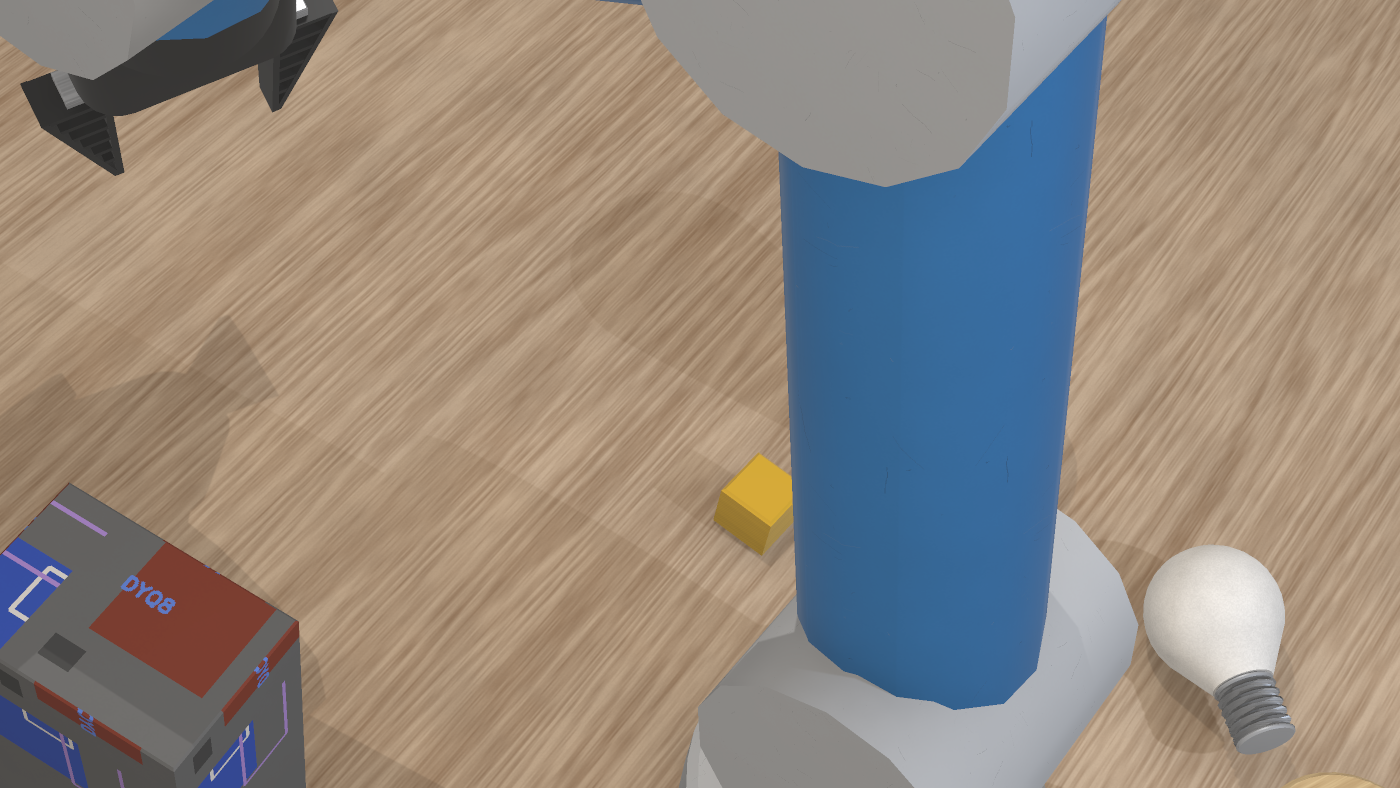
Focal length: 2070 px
| which farther the spot at pixel (x=335, y=30) or the bulb located at (x=1223, y=637) | the spot at pixel (x=335, y=30) |
| nearer item, the cube located at (x=757, y=504) vs the spot at pixel (x=179, y=678) | the spot at pixel (x=179, y=678) |
| the spot at pixel (x=959, y=61) vs the spot at pixel (x=0, y=785) farther | the spot at pixel (x=0, y=785) |
